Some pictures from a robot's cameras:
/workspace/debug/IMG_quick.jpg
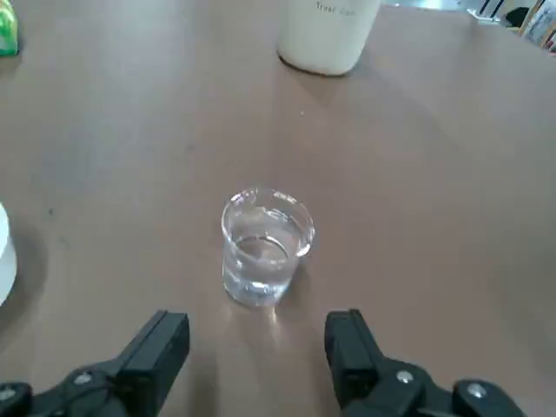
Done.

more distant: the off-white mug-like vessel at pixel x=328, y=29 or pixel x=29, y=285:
The off-white mug-like vessel at pixel x=328, y=29.
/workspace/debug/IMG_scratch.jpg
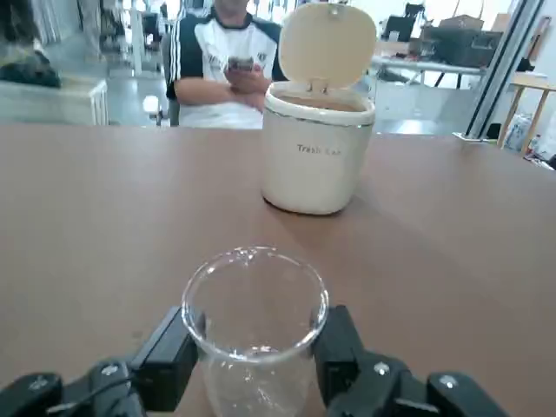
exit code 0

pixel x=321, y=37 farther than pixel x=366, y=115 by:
6 cm.
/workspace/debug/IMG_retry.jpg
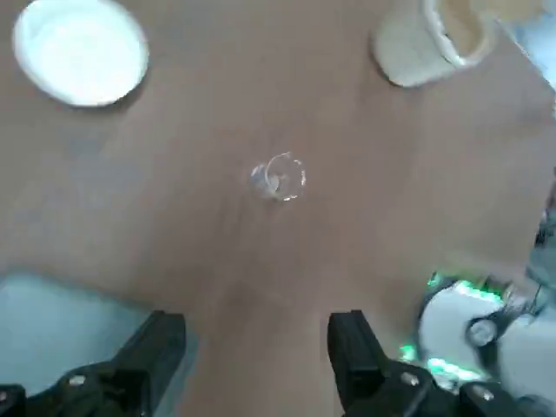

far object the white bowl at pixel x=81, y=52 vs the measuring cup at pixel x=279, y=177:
The measuring cup.
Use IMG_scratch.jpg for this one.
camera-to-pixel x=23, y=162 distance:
46 cm.
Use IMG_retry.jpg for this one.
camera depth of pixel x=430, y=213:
66 cm.
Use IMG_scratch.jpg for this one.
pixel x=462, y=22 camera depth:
228 cm.
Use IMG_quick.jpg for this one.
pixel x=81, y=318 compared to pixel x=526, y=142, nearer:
Pixel x=81, y=318.
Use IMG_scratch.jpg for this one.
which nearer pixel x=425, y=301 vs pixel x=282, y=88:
Pixel x=425, y=301.
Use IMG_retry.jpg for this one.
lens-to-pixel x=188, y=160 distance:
45 cm.
